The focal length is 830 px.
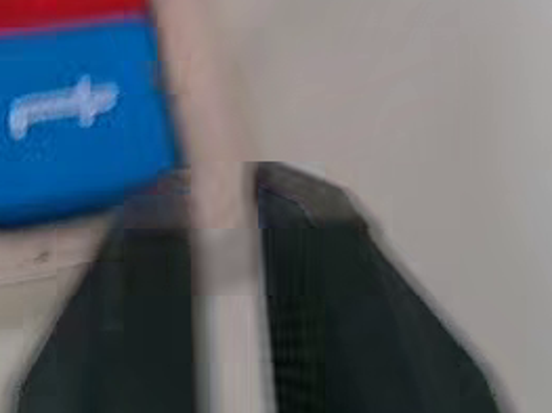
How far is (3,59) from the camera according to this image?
5.05 inches

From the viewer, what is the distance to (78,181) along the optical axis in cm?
12.0

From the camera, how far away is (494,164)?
0.153 m

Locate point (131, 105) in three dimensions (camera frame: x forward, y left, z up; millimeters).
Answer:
(126, 22, 16)

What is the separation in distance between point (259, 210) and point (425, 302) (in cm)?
2.1

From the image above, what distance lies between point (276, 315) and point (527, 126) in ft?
0.305

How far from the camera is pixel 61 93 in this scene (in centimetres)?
12.6

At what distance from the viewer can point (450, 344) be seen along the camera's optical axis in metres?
0.072

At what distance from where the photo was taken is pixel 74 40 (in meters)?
0.131

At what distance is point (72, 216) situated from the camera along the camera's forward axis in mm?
122

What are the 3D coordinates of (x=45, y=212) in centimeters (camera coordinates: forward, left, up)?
(12.0, 3.4, -0.1)

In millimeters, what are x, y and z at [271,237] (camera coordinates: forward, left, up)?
(83, 1, -3)

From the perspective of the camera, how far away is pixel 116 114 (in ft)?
0.412

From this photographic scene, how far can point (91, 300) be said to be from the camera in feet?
0.235
